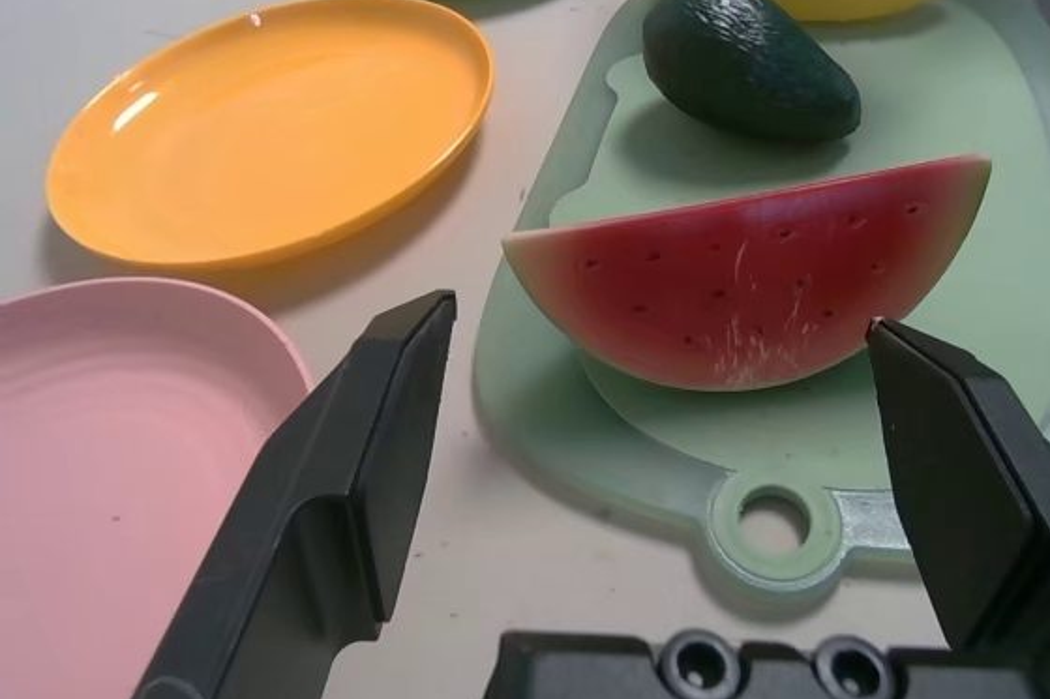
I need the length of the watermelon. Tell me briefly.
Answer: That's around 0.099 meters.
